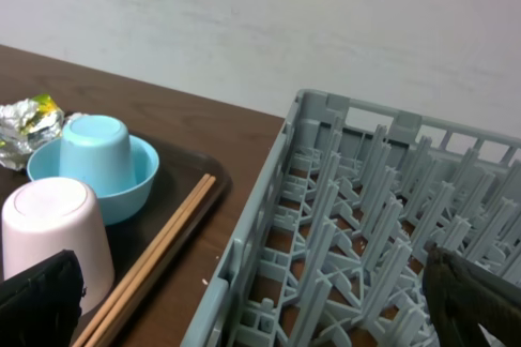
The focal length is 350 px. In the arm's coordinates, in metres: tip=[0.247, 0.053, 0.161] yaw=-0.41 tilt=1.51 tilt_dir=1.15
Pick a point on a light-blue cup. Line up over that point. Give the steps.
Light-blue cup: at (97, 153)
Where the gripper would land: below the picture
Offset right in the picture ≈ -0.118 m
Offset up in the picture ≈ 0.193 m
Picture right, in the arm's axes = (cos(yaw), sin(yaw)) = (cos(-0.41), sin(-0.41)) = (0.917, -0.399)
Picture up, in the arm's axes = (-sin(yaw), cos(yaw)) = (0.399, 0.917)
Move = offset right × picture right + offset up × picture up = -0.118 × (0.917, -0.399) + 0.193 × (0.399, 0.917) = (-0.031, 0.224) m
New position = tip + move = (0.247, 0.053) + (-0.031, 0.224) = (0.216, 0.277) m
Distance to move = √((-0.031)² + 0.224²) = 0.226 m
Lined up before moving (within 0.02 m)? 0.226 ≥ 0.02, so no
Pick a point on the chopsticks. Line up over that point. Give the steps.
Chopsticks: at (157, 251)
Where the gripper would land: below the picture
Offset right in the picture ≈ -0.058 m
Offset up in the picture ≈ 0.160 m
Picture right, in the arm's axes = (cos(yaw), sin(yaw)) = (cos(-0.41), sin(-0.41)) = (0.917, -0.399)
Picture up, in the arm's axes = (-sin(yaw), cos(yaw)) = (0.399, 0.917)
Move = offset right × picture right + offset up × picture up = -0.058 × (0.917, -0.399) + 0.160 × (0.399, 0.917) = (0.011, 0.170) m
New position = tip + move = (0.247, 0.053) + (0.011, 0.170) = (0.258, 0.223) m
Distance to move = √(0.011² + 0.170²) = 0.170 m
Lined up before moving (within 0.02 m)? 0.170 ≥ 0.02, so no
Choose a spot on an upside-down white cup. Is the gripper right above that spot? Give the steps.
Upside-down white cup: at (56, 234)
Where the gripper would land: below the picture
Offset right in the picture ≈ -0.106 m
Offset up in the picture ≈ 0.094 m
Picture right, in the arm's axes = (cos(yaw), sin(yaw)) = (cos(-0.41), sin(-0.41)) = (0.917, -0.399)
Picture up, in the arm's axes = (-sin(yaw), cos(yaw)) = (0.399, 0.917)
Move = offset right × picture right + offset up × picture up = -0.106 × (0.917, -0.399) + 0.094 × (0.399, 0.917) = (-0.060, 0.128) m
New position = tip + move = (0.247, 0.053) + (-0.060, 0.128) = (0.187, 0.181) m
Distance to move = √((-0.060)² + 0.128²) = 0.141 m
Lined up (within 0.02 m)? 0.141 ≥ 0.02, so no
